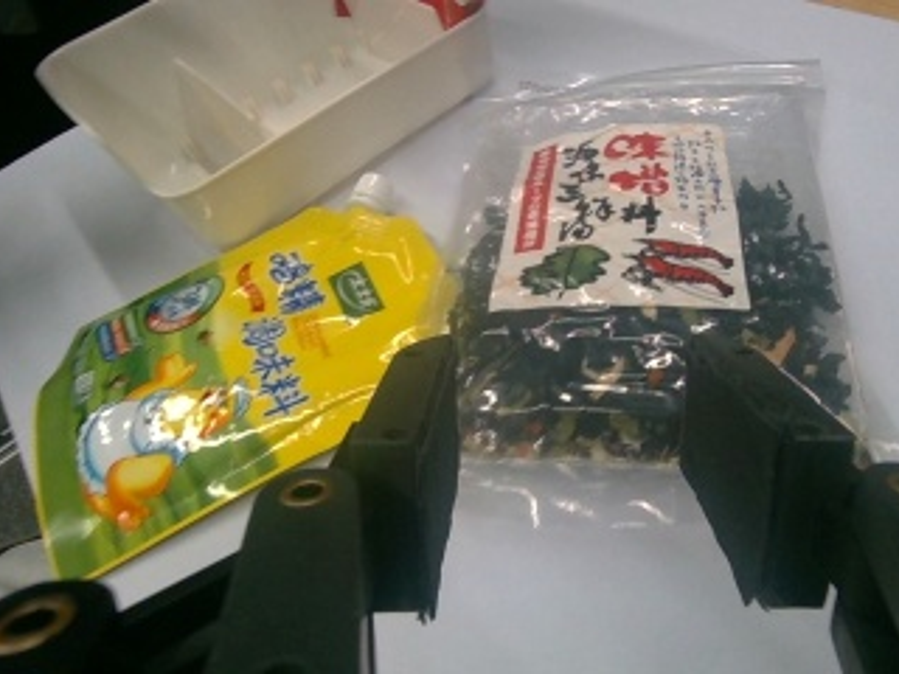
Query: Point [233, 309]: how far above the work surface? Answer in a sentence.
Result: It's 2.0 cm up.
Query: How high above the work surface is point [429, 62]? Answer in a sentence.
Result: It's 4.2 cm up.
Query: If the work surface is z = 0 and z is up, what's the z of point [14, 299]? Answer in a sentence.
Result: Its height is 0.0 cm.
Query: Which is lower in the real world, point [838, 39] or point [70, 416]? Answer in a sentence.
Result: It's point [838, 39].
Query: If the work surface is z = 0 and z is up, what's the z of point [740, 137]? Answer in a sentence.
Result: It's 2.1 cm up.
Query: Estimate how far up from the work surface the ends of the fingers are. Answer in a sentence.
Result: I'd estimate 12.4 cm.
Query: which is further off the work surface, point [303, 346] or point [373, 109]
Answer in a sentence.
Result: Point [373, 109] is higher.
